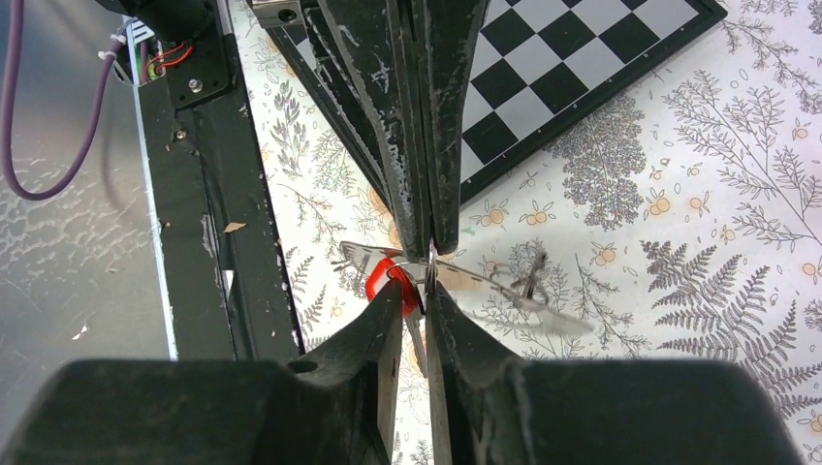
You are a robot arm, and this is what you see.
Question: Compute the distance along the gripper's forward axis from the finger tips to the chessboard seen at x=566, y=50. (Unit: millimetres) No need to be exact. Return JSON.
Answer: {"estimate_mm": 268}

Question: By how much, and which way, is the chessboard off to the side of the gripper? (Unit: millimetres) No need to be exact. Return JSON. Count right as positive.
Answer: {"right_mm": 129}

